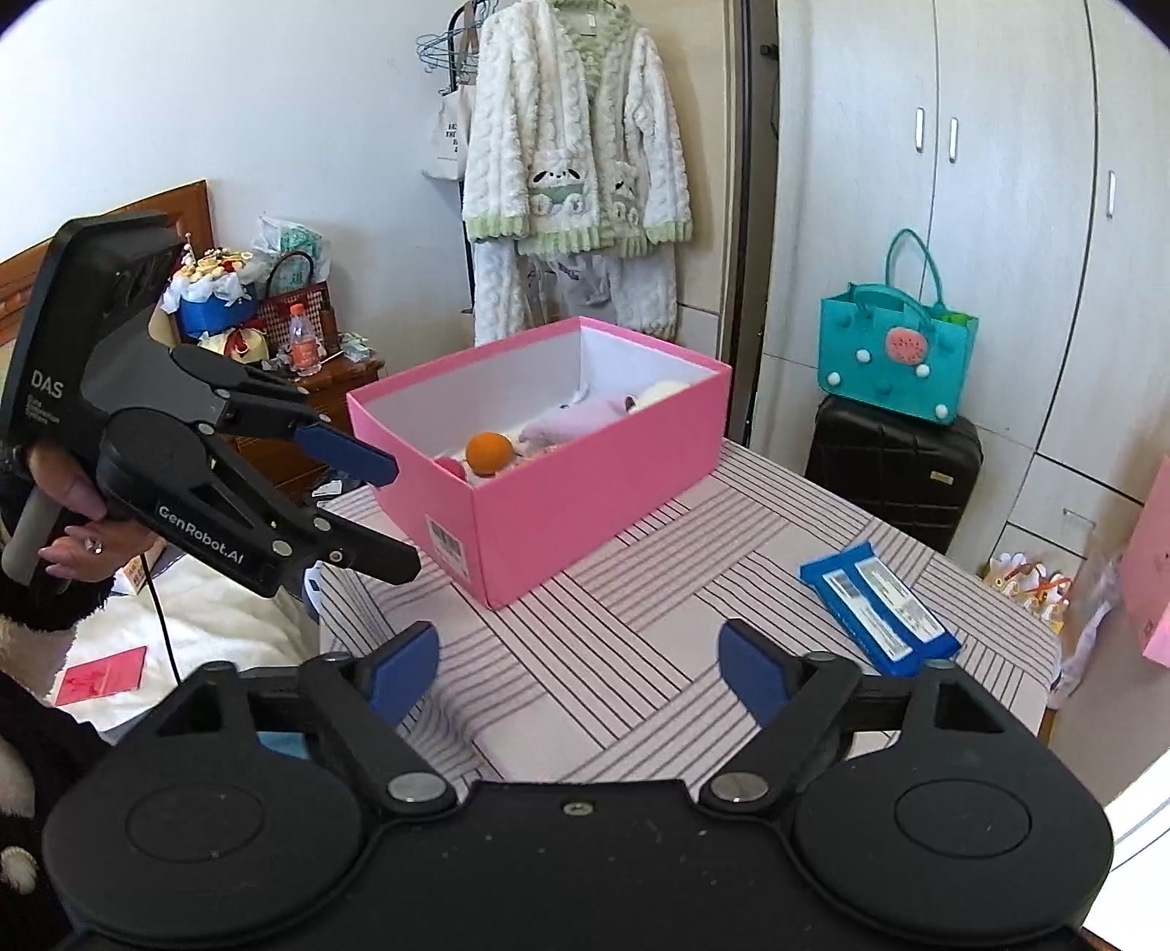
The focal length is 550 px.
The span of the pink box at (x=502, y=536) from edge to edge is 32.4 centimeters.
Of the orange ball and the pink box at (x=502, y=536), the lower depth value goes to the pink box.
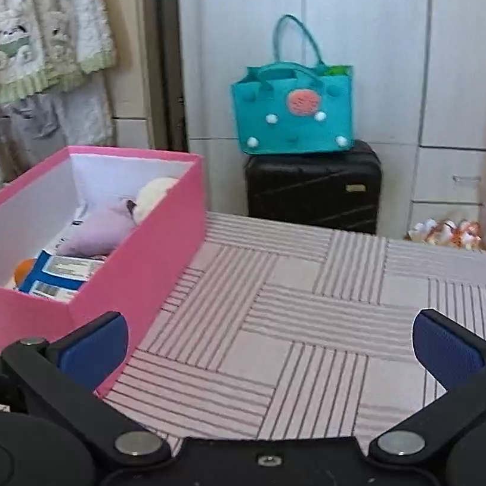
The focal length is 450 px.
The span of the teal handbag from edge to edge is 29.3 centimeters.
